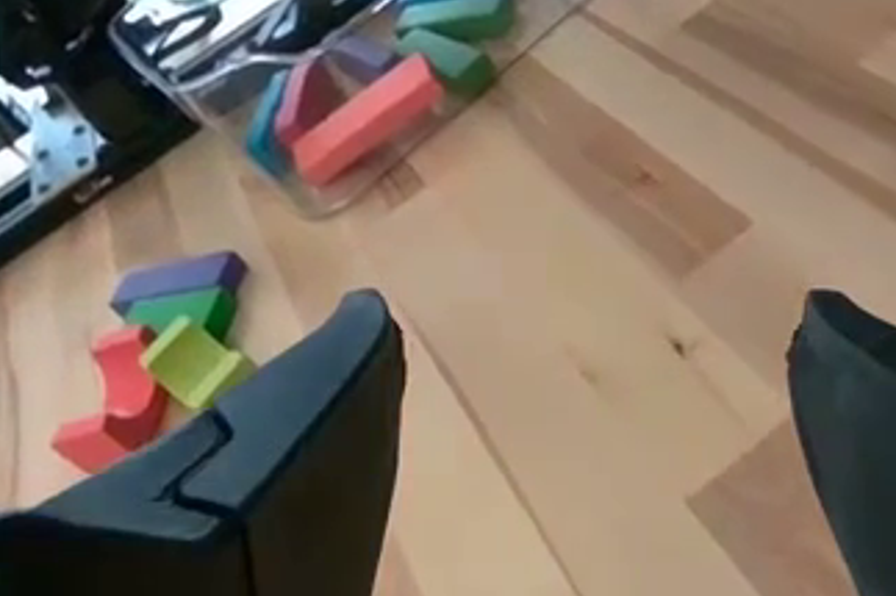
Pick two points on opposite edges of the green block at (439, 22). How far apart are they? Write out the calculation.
True span ~ 6.8 cm
Edges: (398, 30), (510, 11)
Apparent span = sqrt((510 - 398)**2 + (30 - 11)**2) = 114 px
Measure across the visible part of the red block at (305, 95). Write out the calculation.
True span ~ 4.2 cm
Edges: (274, 123), (329, 76)
Apparent span = sqrt((329 - 274)**2 + (123 - 76)**2) = 72 px
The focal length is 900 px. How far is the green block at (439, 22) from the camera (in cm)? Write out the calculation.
Distance = focal length * true span / apparent span = 900 * 6.8 / 114 = 53.7 cm
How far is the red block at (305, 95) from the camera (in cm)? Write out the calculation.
Distance = focal length * true span / apparent span = 900 * 4.2 / 72 = 52.5 cm
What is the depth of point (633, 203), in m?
0.39
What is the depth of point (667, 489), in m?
0.29
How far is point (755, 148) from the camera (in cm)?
37.9
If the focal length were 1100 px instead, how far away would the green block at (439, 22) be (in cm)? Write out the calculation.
Distance = focal length * true span / apparent span = 1100 * 6.8 / 114 = 65.6 cm
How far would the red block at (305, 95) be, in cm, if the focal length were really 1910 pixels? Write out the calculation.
Distance = focal length * true span / apparent span = 1910 * 4.2 / 72 = 111.4 cm
